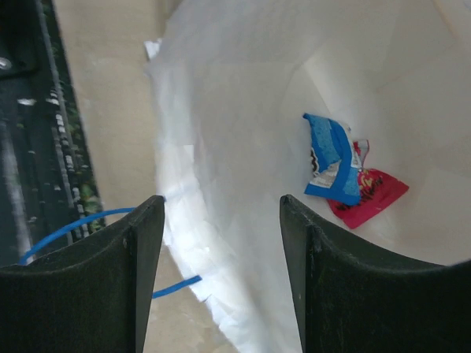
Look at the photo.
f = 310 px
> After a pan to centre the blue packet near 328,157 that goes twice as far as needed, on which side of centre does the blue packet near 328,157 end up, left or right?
left
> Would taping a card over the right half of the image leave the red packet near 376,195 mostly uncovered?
no
